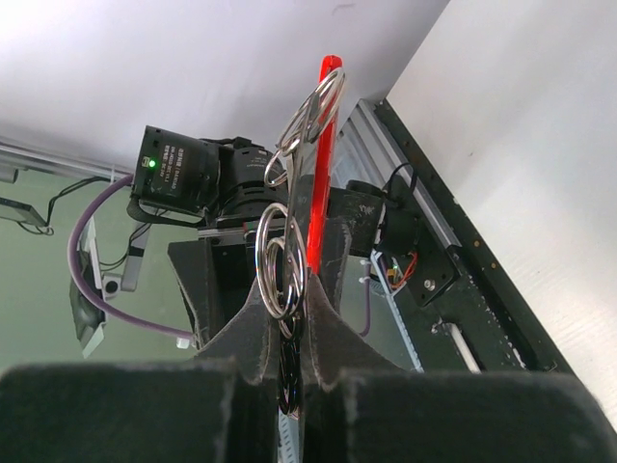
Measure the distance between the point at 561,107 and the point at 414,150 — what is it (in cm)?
22.3

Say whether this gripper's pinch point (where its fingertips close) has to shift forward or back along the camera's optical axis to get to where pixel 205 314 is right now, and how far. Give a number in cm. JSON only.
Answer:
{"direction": "forward", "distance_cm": 4.8}

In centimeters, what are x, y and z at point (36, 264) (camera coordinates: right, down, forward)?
(-60.2, 7.3, 89.3)

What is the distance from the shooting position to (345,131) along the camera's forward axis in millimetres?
791

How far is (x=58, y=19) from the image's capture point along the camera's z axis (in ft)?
1.85

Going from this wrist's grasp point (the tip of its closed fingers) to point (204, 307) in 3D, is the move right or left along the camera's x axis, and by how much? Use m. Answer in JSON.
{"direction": "left", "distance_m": 0.044}

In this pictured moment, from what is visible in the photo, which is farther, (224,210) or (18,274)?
(18,274)

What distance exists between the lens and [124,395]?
0.103ft

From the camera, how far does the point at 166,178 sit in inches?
11.05

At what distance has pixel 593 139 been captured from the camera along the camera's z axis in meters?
0.39

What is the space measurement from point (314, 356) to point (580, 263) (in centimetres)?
39.4

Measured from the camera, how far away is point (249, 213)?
0.28 meters

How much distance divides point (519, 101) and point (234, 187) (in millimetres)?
357

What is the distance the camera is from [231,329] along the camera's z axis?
92 mm

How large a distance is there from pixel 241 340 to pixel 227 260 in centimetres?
17.6

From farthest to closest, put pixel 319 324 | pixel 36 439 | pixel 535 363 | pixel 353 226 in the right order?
pixel 353 226 > pixel 535 363 > pixel 319 324 > pixel 36 439

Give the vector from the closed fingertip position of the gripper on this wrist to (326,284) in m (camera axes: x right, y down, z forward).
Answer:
(0.015, 0.009, 0.056)

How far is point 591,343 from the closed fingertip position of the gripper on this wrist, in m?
0.34

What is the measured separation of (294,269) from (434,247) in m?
0.44

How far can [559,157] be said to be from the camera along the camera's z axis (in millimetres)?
419

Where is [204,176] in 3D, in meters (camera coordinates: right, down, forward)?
(-0.073, -0.039, 0.291)

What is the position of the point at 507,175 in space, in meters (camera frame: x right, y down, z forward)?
(0.221, -0.063, 0.468)

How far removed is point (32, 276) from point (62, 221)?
196 millimetres

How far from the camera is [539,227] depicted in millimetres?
423

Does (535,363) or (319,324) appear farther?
(535,363)

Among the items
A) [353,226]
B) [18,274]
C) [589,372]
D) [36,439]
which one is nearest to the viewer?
[36,439]

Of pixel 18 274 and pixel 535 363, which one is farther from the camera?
pixel 18 274
